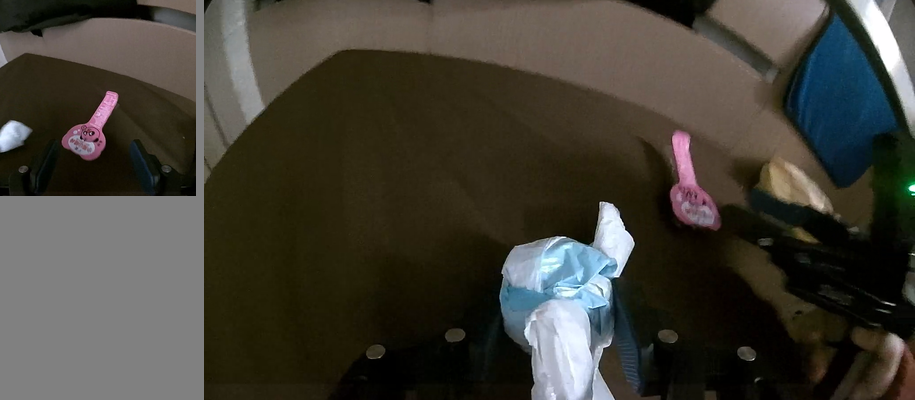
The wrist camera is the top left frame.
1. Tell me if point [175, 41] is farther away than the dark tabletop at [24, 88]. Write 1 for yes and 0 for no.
0
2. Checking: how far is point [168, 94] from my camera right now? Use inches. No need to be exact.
I'd say 9 inches.
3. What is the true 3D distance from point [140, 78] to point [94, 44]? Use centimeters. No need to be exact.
It's about 12 centimeters.
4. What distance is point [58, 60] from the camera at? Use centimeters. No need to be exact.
Somewhere near 35 centimeters.
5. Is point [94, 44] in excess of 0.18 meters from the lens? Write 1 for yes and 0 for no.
1
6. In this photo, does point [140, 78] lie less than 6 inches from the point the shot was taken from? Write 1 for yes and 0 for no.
0
